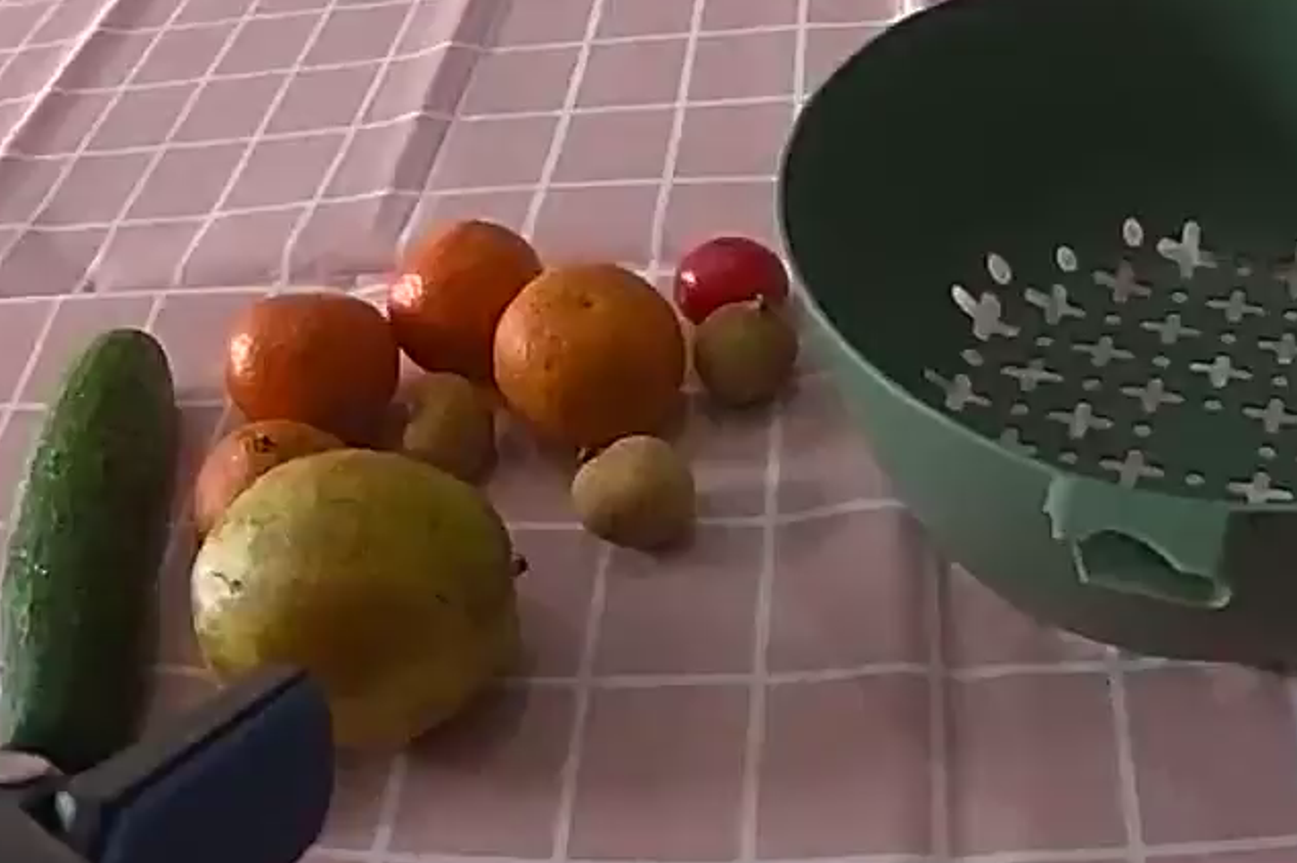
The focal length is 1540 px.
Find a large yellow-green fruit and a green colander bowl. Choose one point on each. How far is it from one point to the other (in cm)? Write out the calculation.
Large yellow-green fruit: at (359, 571), depth ≈ 28.6 cm
Green colander bowl: at (1234, 295), depth ≈ 40.8 cm
Gap across the image ≈ 20.9 cm
Depth gap = 40.8 − 28.6 = 12.2 cm
Distance = √(gap across the image² + depth gap²) = √(20.9² + 12.2²) = 24.2 cm
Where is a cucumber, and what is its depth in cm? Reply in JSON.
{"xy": [97, 479], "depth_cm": 34.3}
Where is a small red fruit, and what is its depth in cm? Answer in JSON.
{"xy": [733, 266], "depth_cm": 40.3}
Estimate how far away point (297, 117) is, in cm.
52.0
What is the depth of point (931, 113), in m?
0.388
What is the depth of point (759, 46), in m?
0.528
